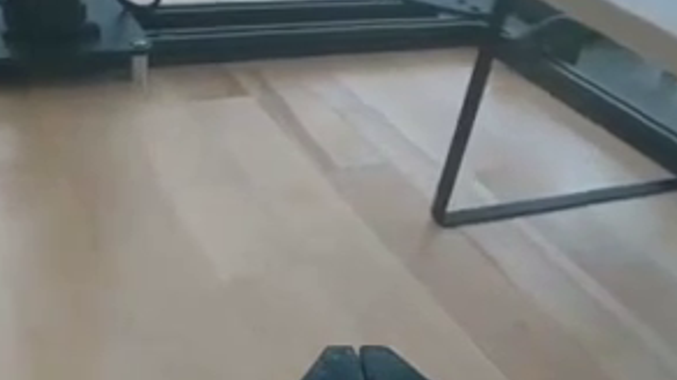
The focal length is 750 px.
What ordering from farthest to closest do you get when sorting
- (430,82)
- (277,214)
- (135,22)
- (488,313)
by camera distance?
1. (430,82)
2. (135,22)
3. (277,214)
4. (488,313)

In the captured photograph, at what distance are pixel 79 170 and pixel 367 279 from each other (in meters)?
0.17

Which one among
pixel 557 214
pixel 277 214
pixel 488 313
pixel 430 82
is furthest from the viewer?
pixel 430 82

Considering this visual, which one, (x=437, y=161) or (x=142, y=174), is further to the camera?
(x=437, y=161)

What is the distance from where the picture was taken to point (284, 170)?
17.64 inches

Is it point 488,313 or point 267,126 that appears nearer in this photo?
point 488,313

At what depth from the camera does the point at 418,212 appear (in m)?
0.43

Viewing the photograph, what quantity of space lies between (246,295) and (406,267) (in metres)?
0.09

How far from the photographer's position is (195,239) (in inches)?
14.79

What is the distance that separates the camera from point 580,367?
340 millimetres

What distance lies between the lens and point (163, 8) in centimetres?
58.8

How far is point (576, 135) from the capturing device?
554mm

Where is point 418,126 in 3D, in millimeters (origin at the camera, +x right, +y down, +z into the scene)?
(54, -43, 529)

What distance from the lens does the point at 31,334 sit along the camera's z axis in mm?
301

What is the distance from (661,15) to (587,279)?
150 mm

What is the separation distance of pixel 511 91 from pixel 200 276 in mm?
347

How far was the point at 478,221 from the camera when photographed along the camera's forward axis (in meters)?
0.43

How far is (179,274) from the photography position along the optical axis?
0.35m

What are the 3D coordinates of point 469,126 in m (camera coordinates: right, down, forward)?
(0.066, -0.032, 0.394)

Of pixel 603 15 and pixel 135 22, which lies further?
pixel 135 22

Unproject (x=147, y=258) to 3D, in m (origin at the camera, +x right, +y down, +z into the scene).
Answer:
(-0.093, 0.033, 0.356)

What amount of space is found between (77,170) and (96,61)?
11.9cm

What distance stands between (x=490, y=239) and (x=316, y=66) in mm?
233
